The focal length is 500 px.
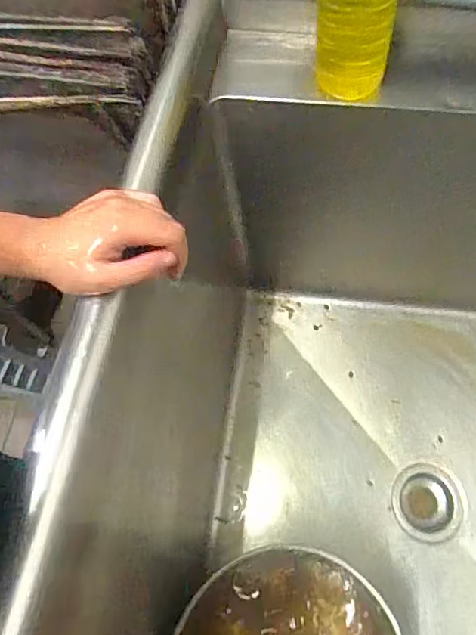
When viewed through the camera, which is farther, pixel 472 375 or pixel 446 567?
pixel 472 375

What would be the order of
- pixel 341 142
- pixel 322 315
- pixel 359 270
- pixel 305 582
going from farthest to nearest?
pixel 322 315 → pixel 359 270 → pixel 305 582 → pixel 341 142

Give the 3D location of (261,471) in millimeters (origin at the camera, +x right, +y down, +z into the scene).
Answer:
(43, 260, 900)

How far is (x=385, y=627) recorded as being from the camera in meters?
0.76

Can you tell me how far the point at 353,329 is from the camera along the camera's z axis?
0.96 metres

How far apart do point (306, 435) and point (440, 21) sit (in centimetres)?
68.9

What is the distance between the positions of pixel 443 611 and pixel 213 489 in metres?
0.40

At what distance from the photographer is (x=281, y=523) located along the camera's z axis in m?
0.87

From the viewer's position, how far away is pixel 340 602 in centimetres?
77.1

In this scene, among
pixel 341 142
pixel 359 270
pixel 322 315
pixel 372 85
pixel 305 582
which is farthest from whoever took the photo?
pixel 322 315

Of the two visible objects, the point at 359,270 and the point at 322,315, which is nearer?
the point at 359,270

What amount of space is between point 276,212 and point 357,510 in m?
0.51

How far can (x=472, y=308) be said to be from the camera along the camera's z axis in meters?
0.93

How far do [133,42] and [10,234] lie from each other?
0.26 metres

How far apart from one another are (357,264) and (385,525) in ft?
1.42

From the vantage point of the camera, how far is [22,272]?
1.260ft

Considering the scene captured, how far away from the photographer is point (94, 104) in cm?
47.7

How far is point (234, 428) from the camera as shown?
3.060ft

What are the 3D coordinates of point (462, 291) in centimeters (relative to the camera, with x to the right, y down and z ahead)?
(42.1, -4.9, 89.6)

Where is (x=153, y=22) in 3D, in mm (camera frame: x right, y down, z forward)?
(-96, -334, 534)

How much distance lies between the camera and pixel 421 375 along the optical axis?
3.065 ft

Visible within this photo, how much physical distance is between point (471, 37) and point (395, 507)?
0.72 m

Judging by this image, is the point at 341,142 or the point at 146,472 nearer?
the point at 341,142
